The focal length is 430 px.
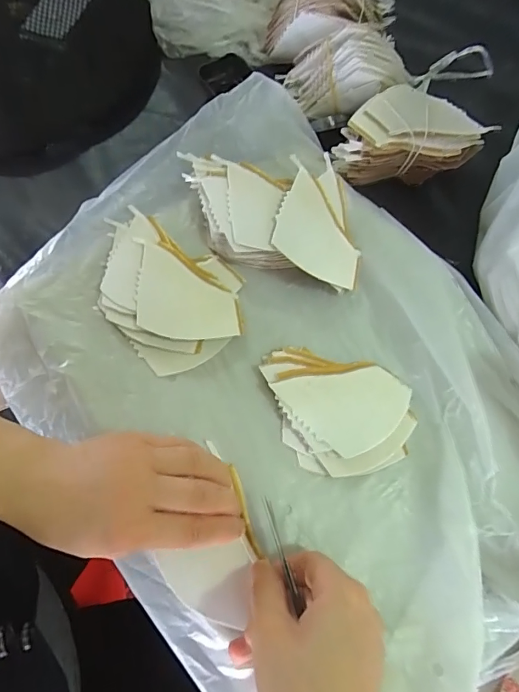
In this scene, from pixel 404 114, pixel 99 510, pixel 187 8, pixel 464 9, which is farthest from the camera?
pixel 464 9

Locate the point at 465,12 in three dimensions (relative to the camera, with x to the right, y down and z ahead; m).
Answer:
(0.248, -0.401, 0.516)

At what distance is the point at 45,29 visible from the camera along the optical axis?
0.412 m

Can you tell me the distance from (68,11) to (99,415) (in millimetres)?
389

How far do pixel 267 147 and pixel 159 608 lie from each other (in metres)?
0.379

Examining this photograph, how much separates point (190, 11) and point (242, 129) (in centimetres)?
15.7

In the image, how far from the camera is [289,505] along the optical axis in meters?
0.294

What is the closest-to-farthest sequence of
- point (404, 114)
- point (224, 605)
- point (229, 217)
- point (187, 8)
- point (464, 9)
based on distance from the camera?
1. point (224, 605)
2. point (229, 217)
3. point (404, 114)
4. point (187, 8)
5. point (464, 9)

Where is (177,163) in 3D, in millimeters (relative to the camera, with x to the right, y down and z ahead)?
(-72, -161, 378)

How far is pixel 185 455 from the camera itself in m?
0.266

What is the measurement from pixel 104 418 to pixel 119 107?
324mm

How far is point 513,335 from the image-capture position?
0.330 m

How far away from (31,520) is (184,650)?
127 mm

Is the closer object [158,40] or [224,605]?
[224,605]

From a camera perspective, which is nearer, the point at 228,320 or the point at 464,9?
the point at 228,320

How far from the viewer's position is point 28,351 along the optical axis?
336mm

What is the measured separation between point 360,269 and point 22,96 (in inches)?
14.50

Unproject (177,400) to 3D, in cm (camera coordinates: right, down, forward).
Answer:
(-6.1, 4.1, 31.9)

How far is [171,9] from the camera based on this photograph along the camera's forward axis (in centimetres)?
43.8

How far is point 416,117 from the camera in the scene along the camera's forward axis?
37.7cm

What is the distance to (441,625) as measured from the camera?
0.265m

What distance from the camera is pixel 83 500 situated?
0.812 ft

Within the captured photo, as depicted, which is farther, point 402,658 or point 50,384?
point 50,384
